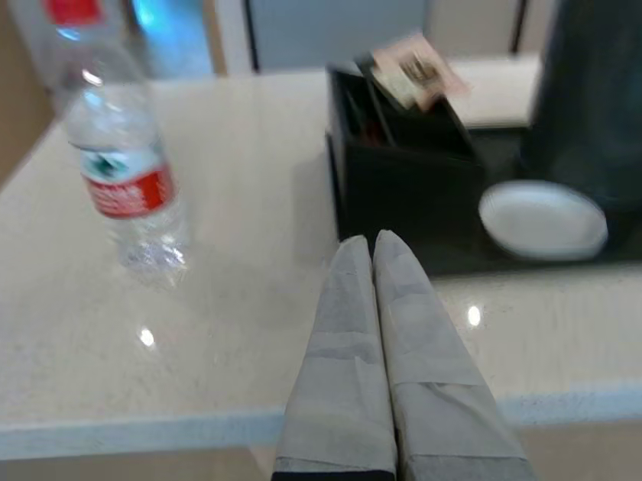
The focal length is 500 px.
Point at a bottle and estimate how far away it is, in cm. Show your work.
Position in the image: (102, 98)
Edge pixels: (74, 147), (154, 120)
Size in pixels = sqrt((154 - 74)^2 + (147 - 120)^2) = 84 px
Physical size ≈ 5.7 cm
Distance = focal length * physical size / size in pixels = 500 * 5.7 / 84 = 33.9 cm
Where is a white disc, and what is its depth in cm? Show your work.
Position in the image: (543, 222)
Edge pixels: (480, 217), (605, 223)
Size in pixels = sqrt((605 - 480)^2 + (223 - 217)^2) = 125 px
Physical size ≈ 10.4 cm
Distance = focal length * physical size / size in pixels = 500 * 10.4 / 125 = 41.6 cm
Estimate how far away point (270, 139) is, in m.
0.61
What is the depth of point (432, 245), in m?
0.43
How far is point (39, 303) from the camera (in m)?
0.41
